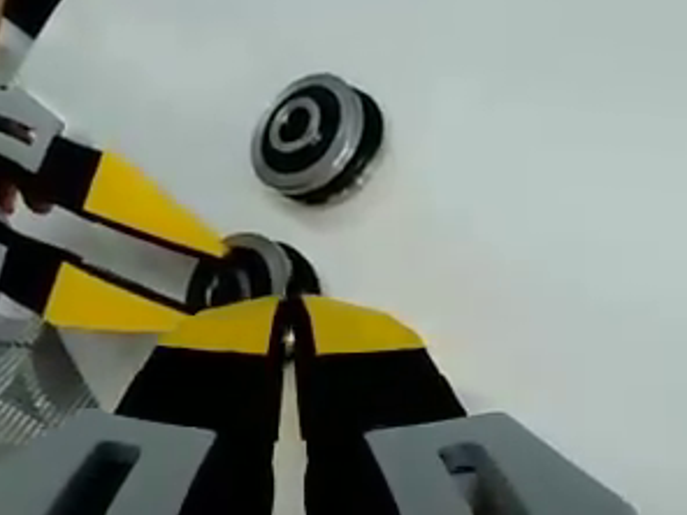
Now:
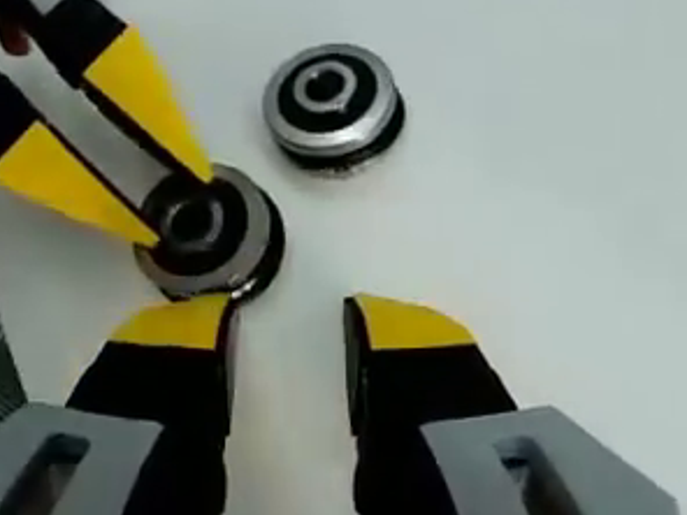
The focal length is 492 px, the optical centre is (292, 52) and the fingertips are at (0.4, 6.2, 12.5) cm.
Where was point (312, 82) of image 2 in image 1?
[284, 126]
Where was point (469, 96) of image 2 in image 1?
[434, 71]
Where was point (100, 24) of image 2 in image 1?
[84, 160]
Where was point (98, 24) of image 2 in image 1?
[83, 160]
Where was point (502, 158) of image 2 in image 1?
[483, 115]
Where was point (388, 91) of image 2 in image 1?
[353, 103]
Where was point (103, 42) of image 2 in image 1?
[90, 174]
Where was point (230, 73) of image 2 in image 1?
[225, 149]
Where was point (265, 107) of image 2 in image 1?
[256, 166]
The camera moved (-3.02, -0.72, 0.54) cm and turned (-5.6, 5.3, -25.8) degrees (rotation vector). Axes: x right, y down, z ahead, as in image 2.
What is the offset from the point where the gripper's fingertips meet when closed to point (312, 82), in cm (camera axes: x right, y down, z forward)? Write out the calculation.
Same point in image 1: (284, 126)
Lens distortion: small
Corrected for the turn = (284, 126) rotated by (5.6, -5.3, 25.8) degrees = (219, 58)
Disparity in x = 219 - 312 = -93 px
Pixels from centre = 219 - 292 = -73 px
Depth = (focal length × move right - pixels from centre × move ahead) / disparity = (492 × (-3.02) - (-73) × 0.54) / (-93) = (-1485.84 - (-39.42)) / (-93) = -1446.42 / (-93) = 15.6 cm
Right of the camera = (x - centre x) × depth / focal length = (312 - 292) × 15.6 / 492 = 0.6 cm
Down from the camera = (y - centre y) × depth / focal length = (82 - 52) × 15.6 / 492 = 1.0 cm
From the fingertips = (right, down, depth) - fingertips = (0.6, 1.0, 15.6) - (0.4, 6.2, 12.5) = (0.2, -5.2, 3.1) cm
If I closed now, would that point be between the fingertips? no
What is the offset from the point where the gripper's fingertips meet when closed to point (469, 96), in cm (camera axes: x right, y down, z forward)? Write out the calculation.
Same point in image 1: (434, 71)
Lens distortion: small
Corrected for the turn = (434, 71) rotated by (5.6, -5.3, 25.8) degrees = (376, 73)
Disparity in x = 376 - 469 = -93 px
Pixels from centre = 376 - 292 = 84 px
Depth = (focal length × move right - pixels from centre × move ahead) / disparity = (492 × (-3.02) - 84 × 0.54) / (-93) = (-1485.84 - 45.36) / (-93) = -1531.2 / (-93) = 16.5 cm
Right of the camera ≈ 6.3 cm
Down from the camera ≈ 1.6 cm
From the fingertips = (right, down, depth) - fingertips = (6.3, 1.6, 16.5) - (0.4, 6.2, 12.5) = (5.9, -4.6, 4.0) cm
If I closed now, would that point be between the fingertips? no
